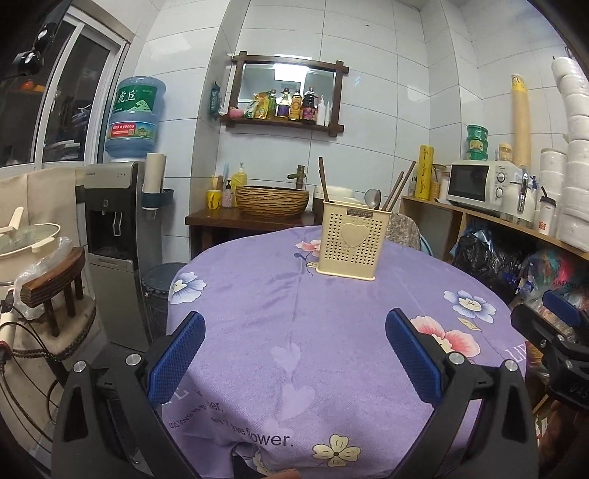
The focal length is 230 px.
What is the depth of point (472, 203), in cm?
87.3
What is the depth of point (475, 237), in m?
0.753
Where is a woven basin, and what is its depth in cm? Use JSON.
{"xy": [254, 200], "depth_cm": 100.4}
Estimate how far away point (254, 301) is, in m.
0.346
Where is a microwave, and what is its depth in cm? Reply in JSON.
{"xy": [477, 185], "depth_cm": 82.4}
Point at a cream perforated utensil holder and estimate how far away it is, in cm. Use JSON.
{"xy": [352, 235], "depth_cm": 44.9}
